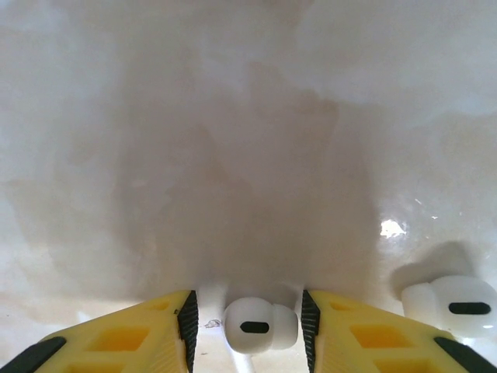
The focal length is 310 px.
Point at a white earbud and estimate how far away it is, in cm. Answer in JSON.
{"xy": [258, 325], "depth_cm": 8.2}
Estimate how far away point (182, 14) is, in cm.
6.6
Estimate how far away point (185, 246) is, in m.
0.09
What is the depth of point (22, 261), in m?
0.10
